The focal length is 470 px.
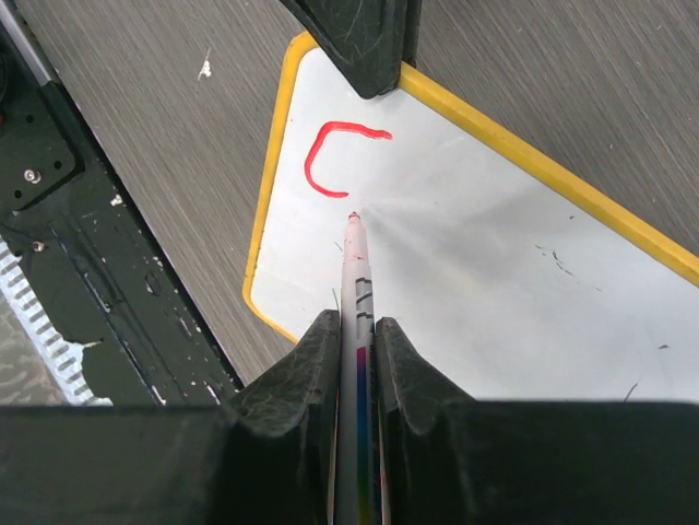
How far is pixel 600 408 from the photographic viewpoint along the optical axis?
33 millimetres

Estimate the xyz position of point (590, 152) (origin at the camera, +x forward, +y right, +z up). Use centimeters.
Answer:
(30.2, 15.8, 7.2)

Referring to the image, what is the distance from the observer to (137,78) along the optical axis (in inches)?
13.88

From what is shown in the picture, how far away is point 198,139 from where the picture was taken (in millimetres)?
347

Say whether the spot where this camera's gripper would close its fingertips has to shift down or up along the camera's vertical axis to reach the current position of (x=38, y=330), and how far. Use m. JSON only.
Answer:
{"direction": "down", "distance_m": 0.034}

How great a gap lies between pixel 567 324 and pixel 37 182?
37.9 centimetres

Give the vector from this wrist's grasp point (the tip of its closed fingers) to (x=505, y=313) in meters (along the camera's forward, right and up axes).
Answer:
(0.030, 0.057, 0.000)

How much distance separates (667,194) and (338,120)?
24.2 cm

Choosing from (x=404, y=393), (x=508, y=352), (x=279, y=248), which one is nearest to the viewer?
(x=404, y=393)

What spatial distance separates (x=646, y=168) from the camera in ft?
0.972

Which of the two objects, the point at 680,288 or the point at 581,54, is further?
the point at 581,54

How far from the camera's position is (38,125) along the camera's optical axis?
1.178 ft

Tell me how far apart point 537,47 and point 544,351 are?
220mm

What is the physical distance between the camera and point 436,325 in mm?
199

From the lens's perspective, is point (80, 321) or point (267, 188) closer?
point (267, 188)

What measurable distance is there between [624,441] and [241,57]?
0.357 m

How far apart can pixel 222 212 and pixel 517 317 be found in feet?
0.781

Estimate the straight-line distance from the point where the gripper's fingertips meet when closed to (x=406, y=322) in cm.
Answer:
6.1

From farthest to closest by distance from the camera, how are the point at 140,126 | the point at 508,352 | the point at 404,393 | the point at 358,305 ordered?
the point at 140,126 > the point at 508,352 > the point at 358,305 > the point at 404,393

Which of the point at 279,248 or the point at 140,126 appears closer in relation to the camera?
the point at 279,248

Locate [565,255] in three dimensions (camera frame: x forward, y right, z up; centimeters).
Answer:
(15.4, 7.2, 0.2)

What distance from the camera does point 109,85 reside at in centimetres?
35.7

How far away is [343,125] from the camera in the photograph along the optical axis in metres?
0.175

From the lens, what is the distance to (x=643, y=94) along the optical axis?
29.4 centimetres

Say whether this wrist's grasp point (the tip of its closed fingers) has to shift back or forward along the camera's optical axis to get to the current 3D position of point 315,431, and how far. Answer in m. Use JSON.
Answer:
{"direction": "back", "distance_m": 0.077}

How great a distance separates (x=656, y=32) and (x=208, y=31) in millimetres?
300

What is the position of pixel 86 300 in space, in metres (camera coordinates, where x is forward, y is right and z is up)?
(0.368, -0.201, -0.029)
